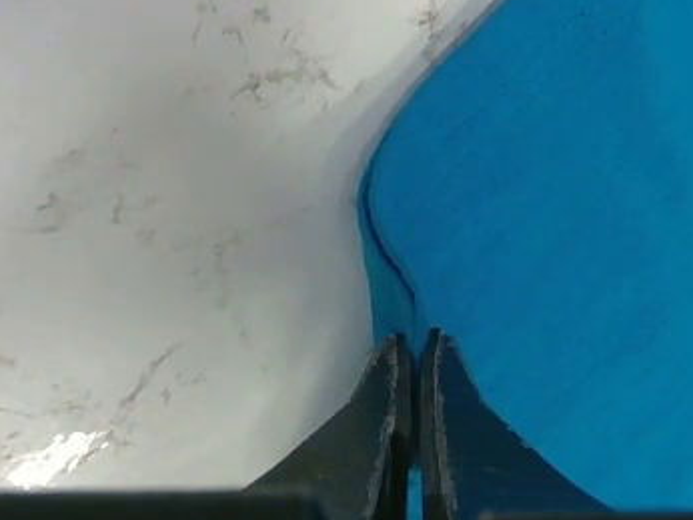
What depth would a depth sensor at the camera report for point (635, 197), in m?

~0.186 metres

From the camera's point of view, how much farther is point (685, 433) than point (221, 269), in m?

~0.061 metres

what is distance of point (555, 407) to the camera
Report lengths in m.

~0.194 metres

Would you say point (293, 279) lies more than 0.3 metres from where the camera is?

nope

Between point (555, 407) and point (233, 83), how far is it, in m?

~0.112 metres

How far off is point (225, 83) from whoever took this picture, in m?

~0.146 metres

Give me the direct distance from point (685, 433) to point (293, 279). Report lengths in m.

~0.130 metres

